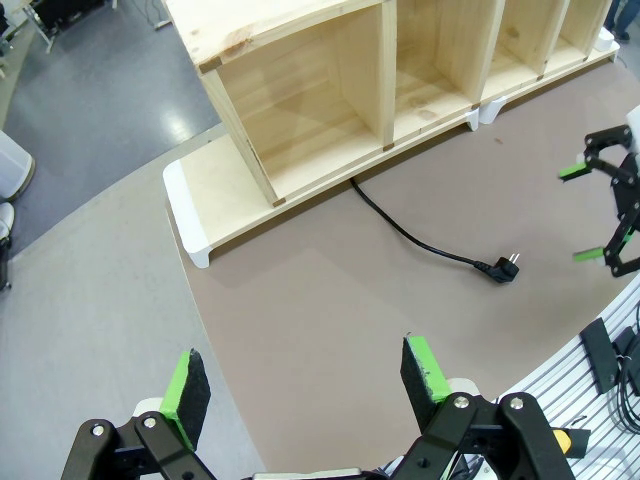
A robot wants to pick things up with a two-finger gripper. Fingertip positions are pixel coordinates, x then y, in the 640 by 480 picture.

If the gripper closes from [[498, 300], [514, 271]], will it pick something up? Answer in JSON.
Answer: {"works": false, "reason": "off_balance"}

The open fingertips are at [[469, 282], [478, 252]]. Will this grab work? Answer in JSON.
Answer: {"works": true}

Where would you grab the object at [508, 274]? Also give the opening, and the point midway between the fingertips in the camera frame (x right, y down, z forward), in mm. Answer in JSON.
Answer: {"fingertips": [[469, 282], [485, 253]], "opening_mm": 55, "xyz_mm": [239, 34, 514]}

